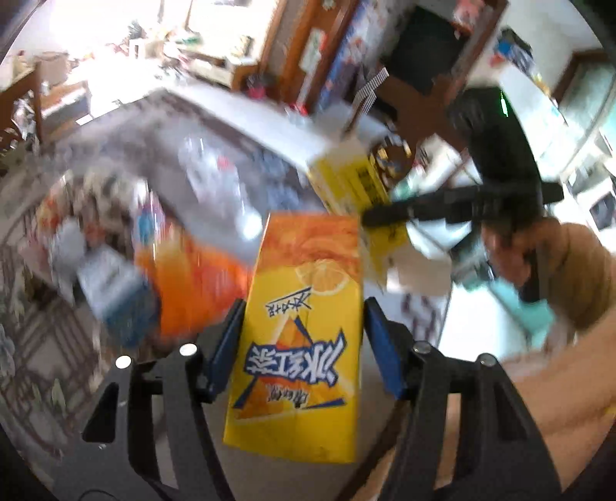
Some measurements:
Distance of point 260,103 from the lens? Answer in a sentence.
Point 260,103 lies at roughly 2223 mm from the camera.
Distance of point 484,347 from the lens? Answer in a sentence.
Point 484,347 lies at roughly 1322 mm from the camera.
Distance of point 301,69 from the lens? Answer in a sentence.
Point 301,69 lies at roughly 2017 mm from the camera.
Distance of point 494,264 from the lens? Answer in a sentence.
Point 494,264 lies at roughly 168 mm from the camera.
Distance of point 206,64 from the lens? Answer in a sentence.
Point 206,64 lies at roughly 2094 mm from the camera.
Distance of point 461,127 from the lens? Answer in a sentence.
Point 461,127 lies at roughly 159 mm from the camera.
